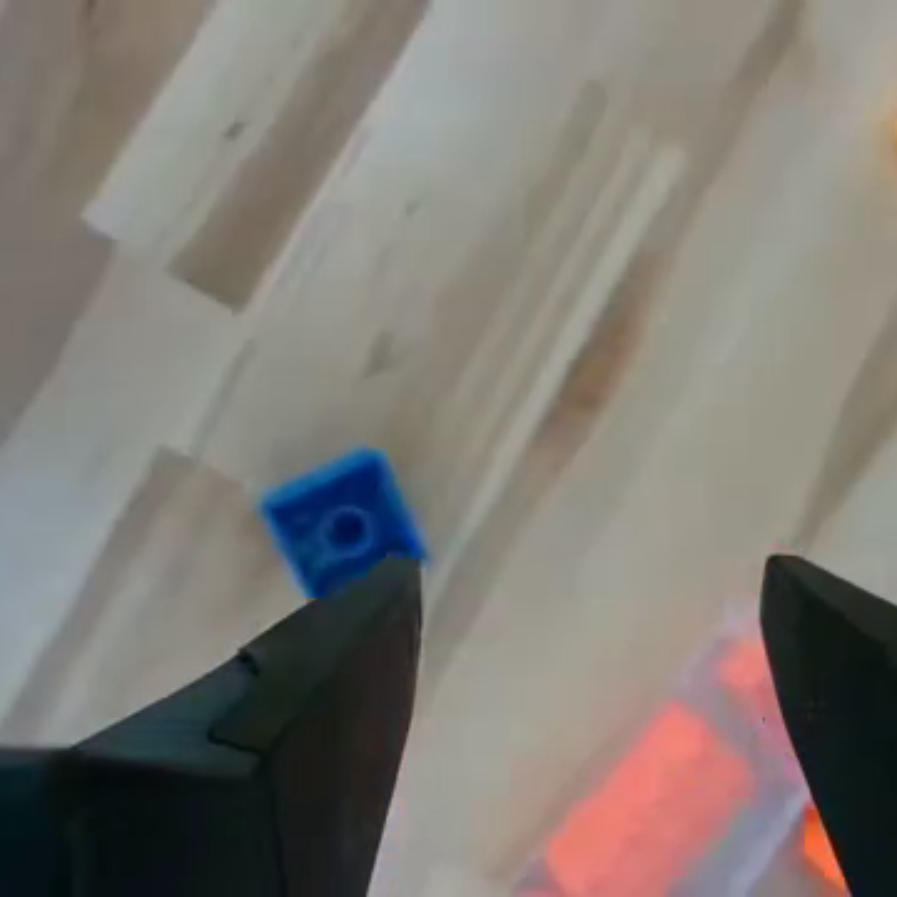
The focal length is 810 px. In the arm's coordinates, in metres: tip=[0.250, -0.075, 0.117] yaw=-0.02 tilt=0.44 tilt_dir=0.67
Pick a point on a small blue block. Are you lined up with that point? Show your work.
Small blue block: at (340, 526)
Going straight down, the gripper lands at: (413, 489)
Gap right in the picture ≈ -0.023 m
Gap up in the picture ≈ -0.007 m
Picture right, in the arm's axes = (cos(yaw), sin(yaw)) = (cos(-0.02), sin(-0.02)) = (1.000, -0.020)
Picture up, in the arm's axes = (-sin(yaw), cos(yaw)) = (0.020, 1.000)
Move = gap right × picture right + gap up × picture up = -0.023 × (1.000, -0.020) + (-0.007) × (0.020, 1.000) = (-0.023, -0.007) m
Target = tip + move = (0.250, -0.075) + (-0.023, -0.007) = (0.227, -0.082) m
Distance to move = √((-0.023)² + (-0.007)²) = 0.024 m
Lined up (within 0.02 m)? 0.024 ≥ 0.02, so no
